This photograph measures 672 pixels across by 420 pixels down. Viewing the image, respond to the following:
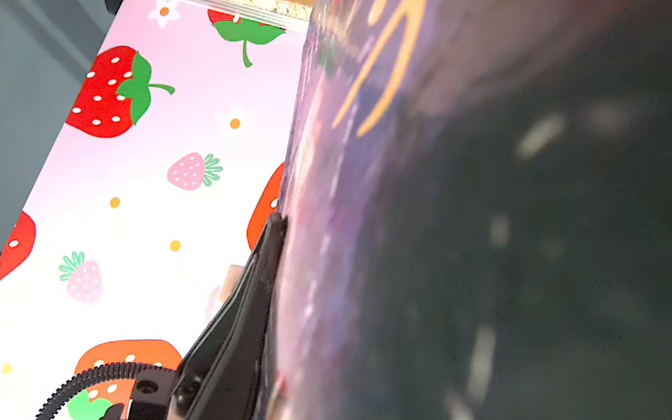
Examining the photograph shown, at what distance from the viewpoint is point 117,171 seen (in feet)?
2.70

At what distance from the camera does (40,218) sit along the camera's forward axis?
812 millimetres

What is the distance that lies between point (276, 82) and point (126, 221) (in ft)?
1.09

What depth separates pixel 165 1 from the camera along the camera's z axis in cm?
90.6

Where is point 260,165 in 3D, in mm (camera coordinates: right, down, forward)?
(-126, -69, 803)

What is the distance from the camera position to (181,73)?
86.2 centimetres

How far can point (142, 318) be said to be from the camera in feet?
2.47

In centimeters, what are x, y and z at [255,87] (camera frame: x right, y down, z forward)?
(-14.0, -19.7, 84.1)

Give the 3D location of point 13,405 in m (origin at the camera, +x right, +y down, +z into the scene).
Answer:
(-0.498, 0.282, 0.735)

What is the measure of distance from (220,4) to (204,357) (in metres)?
0.83

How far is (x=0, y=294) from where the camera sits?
2.569 feet

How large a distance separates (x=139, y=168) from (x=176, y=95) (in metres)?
0.14

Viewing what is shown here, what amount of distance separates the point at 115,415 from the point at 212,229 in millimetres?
620

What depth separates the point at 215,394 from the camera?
0.13 m

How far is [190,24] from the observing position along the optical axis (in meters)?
0.89

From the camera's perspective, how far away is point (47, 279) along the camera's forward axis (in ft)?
2.57
